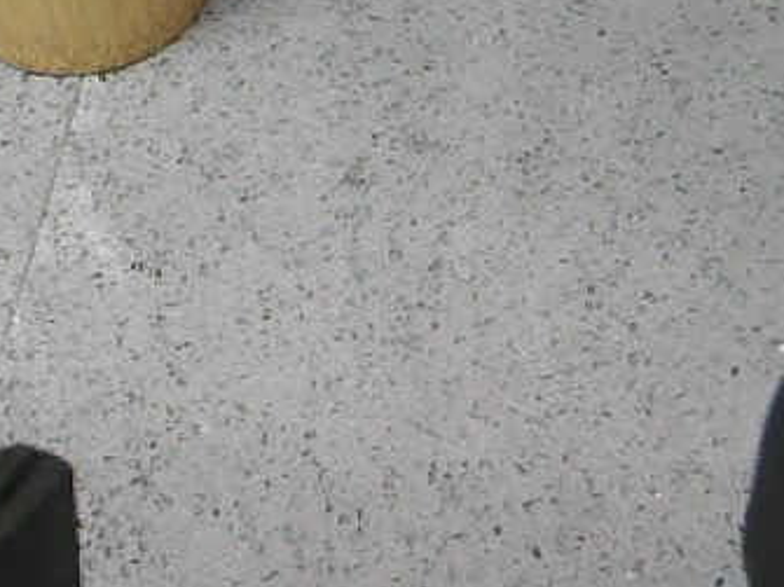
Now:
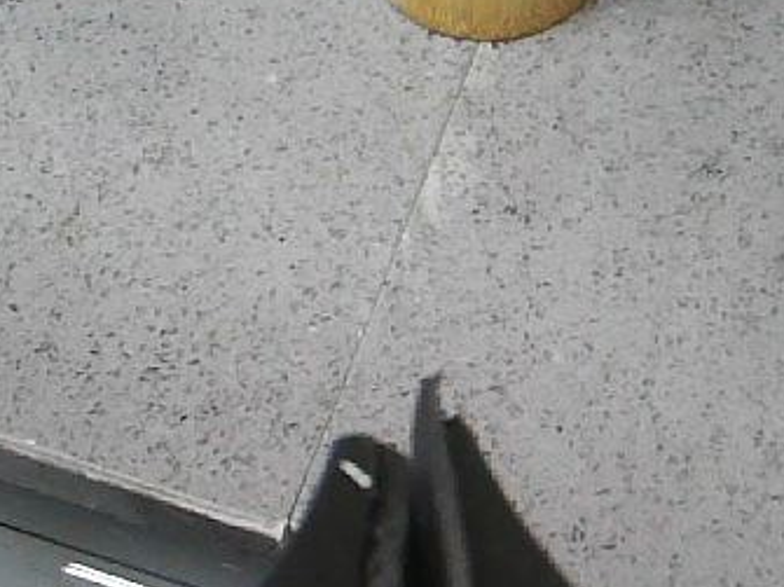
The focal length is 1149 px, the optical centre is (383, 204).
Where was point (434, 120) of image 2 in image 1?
[39, 176]
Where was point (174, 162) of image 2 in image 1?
out of view
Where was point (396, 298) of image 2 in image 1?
[12, 396]
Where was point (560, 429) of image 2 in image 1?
[217, 512]
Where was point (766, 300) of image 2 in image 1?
[425, 315]
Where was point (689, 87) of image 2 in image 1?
[321, 93]
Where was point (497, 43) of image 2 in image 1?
[104, 74]
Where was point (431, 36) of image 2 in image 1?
[27, 77]
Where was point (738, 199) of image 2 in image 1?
[384, 209]
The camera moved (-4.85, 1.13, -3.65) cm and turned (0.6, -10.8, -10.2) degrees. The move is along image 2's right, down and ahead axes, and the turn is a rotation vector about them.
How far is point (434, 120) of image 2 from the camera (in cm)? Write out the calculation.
In image 1: (39, 176)
Lens distortion: small
With the camera's turn undone = (39, 176) rotated by (-0.6, 10.8, 10.2) degrees = (273, 149)
Disparity in x = 273 − 434 = -161 px
Pixels from centre = 273 − 383 = -110 px
Depth = (focal length × move right − pixels from centre × move ahead) / disparity = (1149 × (-4.85) − (-110) × (-3.65)) / (-161) = (-5572.65 − 401.5) / (-161) = -5974.15 / (-161) = 37.1 cm
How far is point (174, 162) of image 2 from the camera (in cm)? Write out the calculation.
In image 1: out of view, so can't triangulate
Depth by eye ≈ 37.1 cm
